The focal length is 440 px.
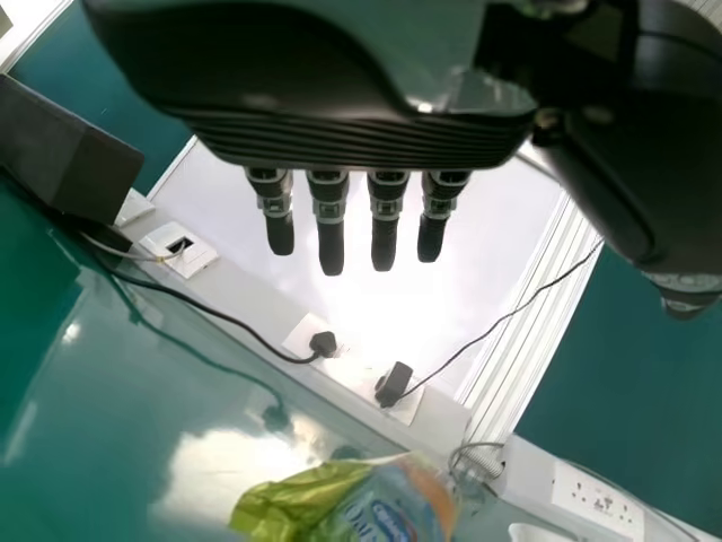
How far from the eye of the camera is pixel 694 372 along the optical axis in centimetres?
59.7

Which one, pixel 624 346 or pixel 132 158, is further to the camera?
pixel 624 346

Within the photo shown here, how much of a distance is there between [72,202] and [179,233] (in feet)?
0.490

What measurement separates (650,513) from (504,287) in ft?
1.398

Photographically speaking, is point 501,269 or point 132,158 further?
point 501,269

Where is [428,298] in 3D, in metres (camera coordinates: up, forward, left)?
(-0.055, 0.587, -0.080)

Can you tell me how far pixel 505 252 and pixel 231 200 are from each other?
0.395 m

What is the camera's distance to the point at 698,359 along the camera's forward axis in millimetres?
604

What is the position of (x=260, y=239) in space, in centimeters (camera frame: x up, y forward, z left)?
(2.4, 57.5, 14.5)

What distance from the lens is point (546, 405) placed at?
22.10 inches

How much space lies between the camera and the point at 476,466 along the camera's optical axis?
51.0cm

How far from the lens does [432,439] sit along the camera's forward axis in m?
0.479

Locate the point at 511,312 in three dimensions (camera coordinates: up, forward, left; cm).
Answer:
(-7.6, 59.4, -20.0)

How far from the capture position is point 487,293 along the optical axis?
23.57 inches

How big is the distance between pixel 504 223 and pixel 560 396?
10.47 inches

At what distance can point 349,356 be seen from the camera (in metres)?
0.510

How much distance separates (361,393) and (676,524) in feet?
1.846

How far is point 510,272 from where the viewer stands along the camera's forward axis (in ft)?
2.005

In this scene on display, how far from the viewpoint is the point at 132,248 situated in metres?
0.470

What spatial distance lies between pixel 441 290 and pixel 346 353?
6.47 inches
